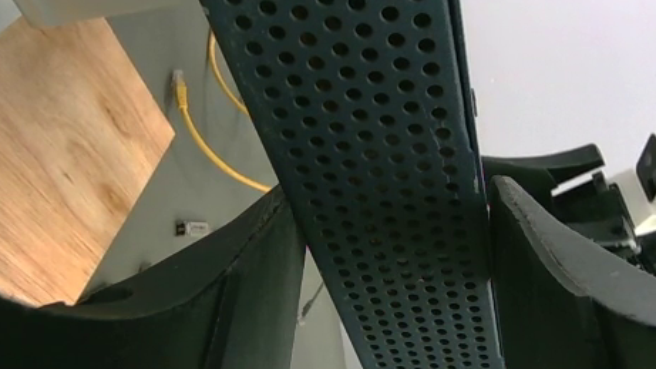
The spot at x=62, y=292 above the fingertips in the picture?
no
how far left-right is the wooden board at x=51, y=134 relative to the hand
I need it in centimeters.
left 24.5
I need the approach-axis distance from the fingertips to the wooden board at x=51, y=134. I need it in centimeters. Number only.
15.9
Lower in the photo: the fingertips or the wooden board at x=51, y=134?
the fingertips
